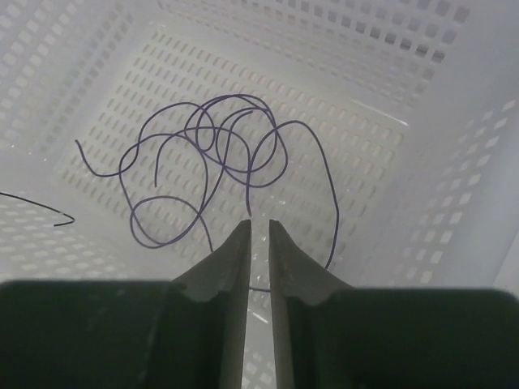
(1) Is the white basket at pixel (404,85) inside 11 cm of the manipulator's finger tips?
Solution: Nope
